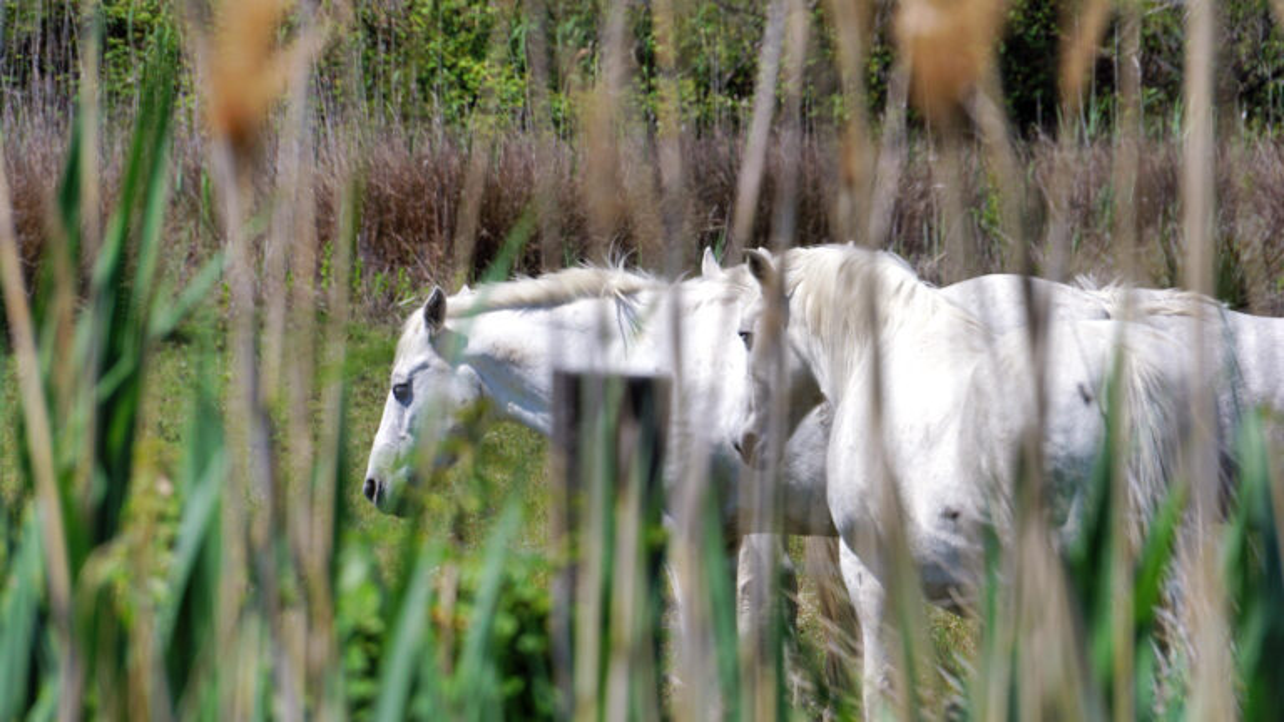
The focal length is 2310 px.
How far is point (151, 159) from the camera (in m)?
3.14
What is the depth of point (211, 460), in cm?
304.8
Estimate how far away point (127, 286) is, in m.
3.19
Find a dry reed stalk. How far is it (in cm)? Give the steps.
Pixel: (1131, 271)
Edges: (1120, 717), (1131, 0)
Apparent size = sqrt((1131 - 1120)^2 + (717 - 0)^2) = 717 px
True size ≈ 89.5 cm
Depth = focal length * true size / apparent size = 2310 * 89.5 / 717 = 288.3 cm
